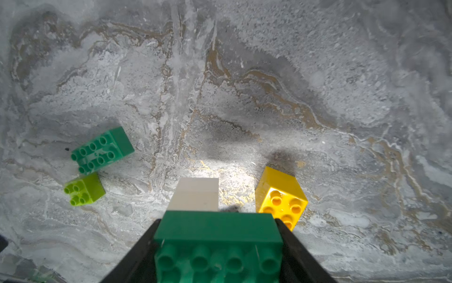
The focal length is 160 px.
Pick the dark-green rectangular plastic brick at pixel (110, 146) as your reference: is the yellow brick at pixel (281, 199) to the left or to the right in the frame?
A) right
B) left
A) right
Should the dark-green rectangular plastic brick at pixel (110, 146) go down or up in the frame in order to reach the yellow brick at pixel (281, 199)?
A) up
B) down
B) down
